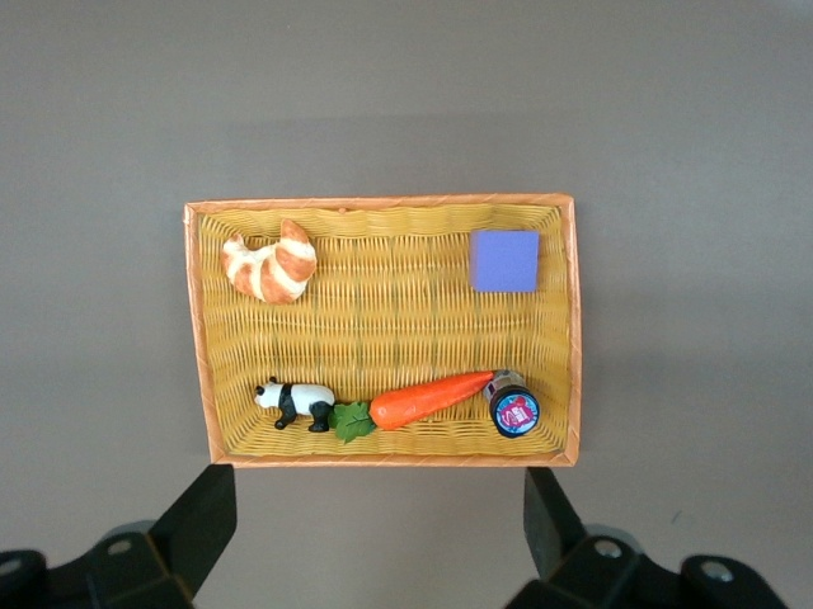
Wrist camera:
wrist camera vertical offset from the tool axis to the basket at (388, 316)
Moving 20 mm up aligns it.
what's the forward distance to the basket from the fingertips along the gripper's pointing direction
401 mm along the approach axis.
